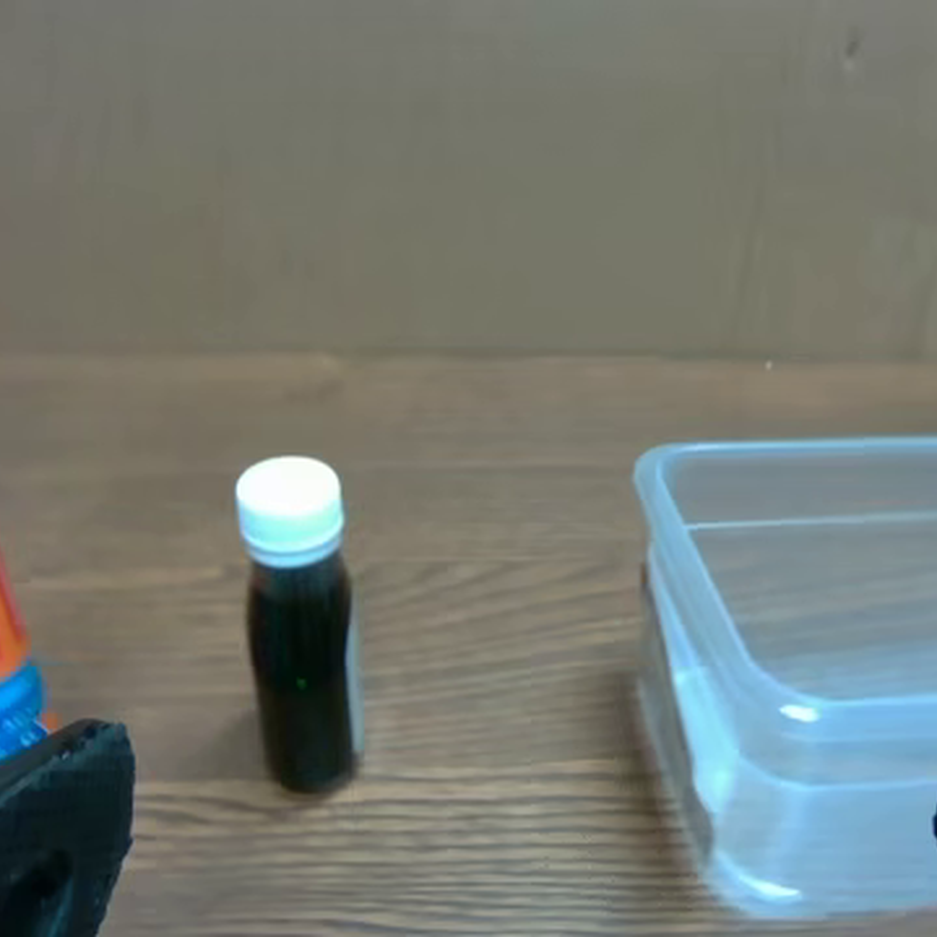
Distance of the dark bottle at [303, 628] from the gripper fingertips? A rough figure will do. approx. 17 cm
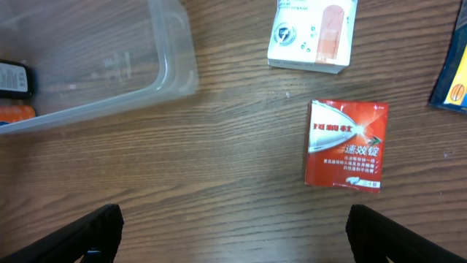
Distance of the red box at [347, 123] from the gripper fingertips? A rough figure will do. approx. 18 cm
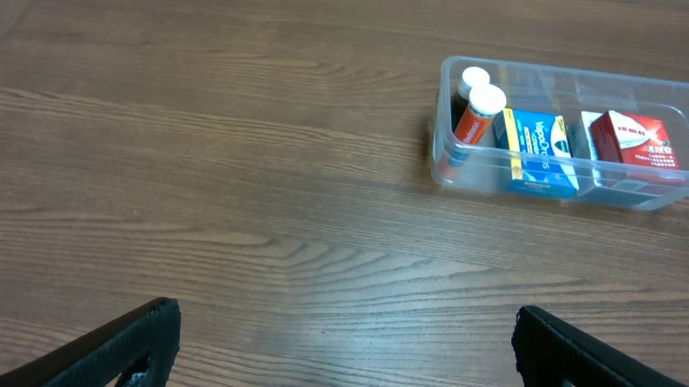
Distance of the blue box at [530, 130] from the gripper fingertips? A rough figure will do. approx. 43 cm
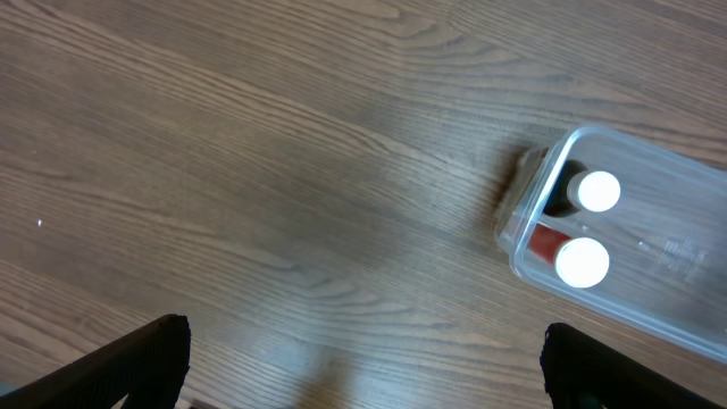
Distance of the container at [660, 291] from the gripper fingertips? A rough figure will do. approx. 43 cm
